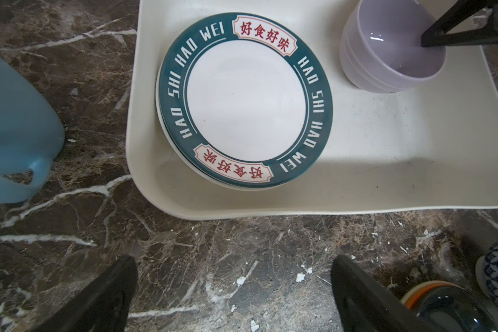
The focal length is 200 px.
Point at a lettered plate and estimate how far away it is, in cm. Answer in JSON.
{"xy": [244, 95], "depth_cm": 21.4}
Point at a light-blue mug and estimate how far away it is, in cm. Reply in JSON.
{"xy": [8, 129], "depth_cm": 12.8}
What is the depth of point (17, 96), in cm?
13.3
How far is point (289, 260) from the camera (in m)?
0.211
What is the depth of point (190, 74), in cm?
20.4
